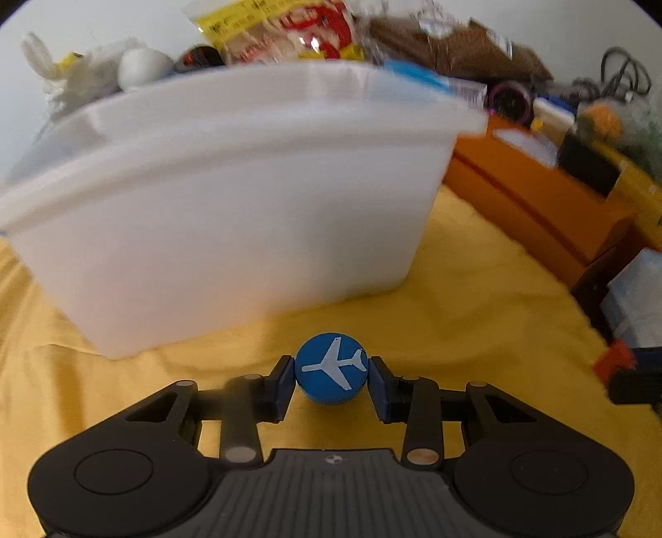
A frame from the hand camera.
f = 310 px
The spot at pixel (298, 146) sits 11.4 centimeters from the camera.
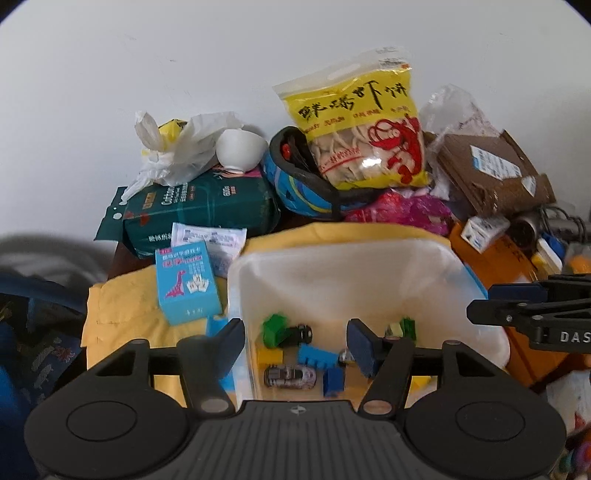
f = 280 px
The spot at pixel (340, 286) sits 34.0 centimeters from the camera.
